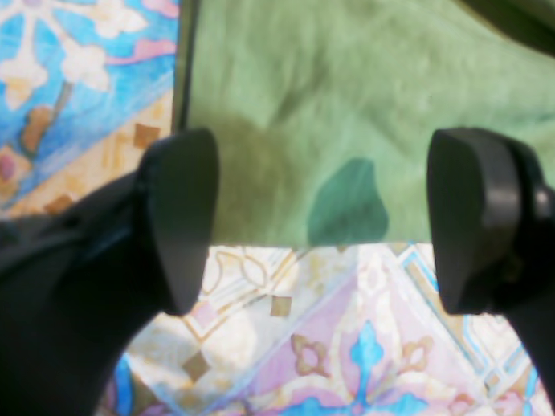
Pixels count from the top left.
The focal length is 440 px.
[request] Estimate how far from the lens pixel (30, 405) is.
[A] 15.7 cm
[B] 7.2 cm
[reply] B
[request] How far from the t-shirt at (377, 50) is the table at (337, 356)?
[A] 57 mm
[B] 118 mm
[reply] B
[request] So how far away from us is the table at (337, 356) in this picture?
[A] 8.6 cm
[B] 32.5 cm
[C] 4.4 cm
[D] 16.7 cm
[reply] D
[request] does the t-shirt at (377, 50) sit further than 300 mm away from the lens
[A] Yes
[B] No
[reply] B
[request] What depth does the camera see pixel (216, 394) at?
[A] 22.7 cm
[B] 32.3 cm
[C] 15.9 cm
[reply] C
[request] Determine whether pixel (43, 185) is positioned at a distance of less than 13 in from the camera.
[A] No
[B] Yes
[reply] B
